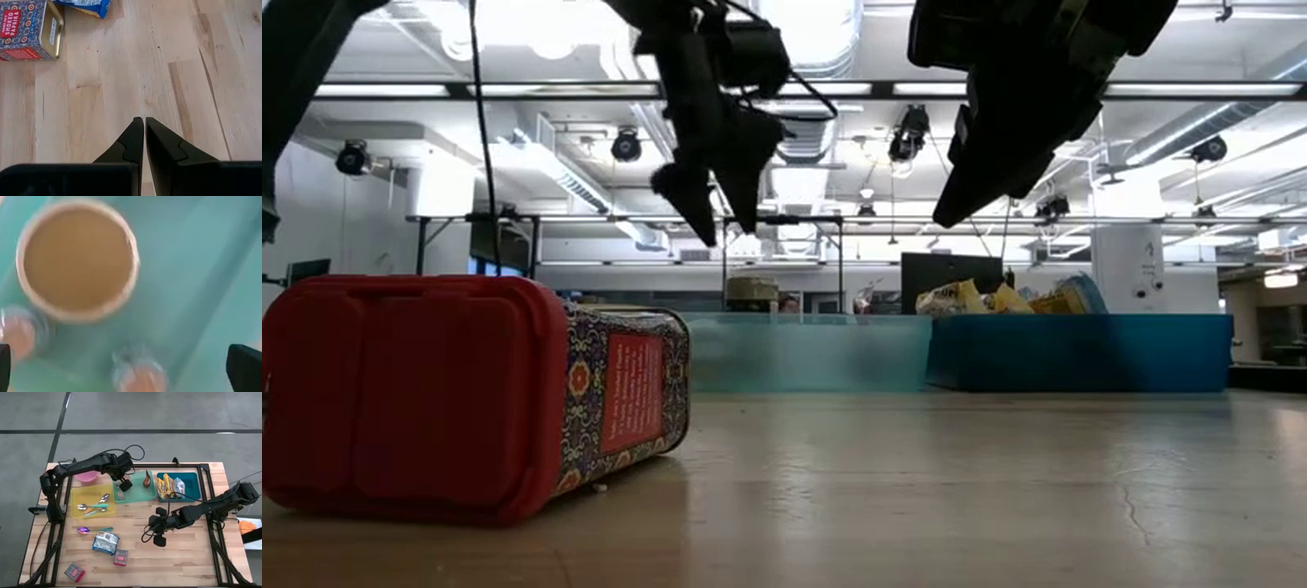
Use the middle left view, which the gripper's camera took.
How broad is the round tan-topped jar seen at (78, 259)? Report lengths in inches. 2.3 in
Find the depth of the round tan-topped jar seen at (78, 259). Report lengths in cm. 14.9 cm
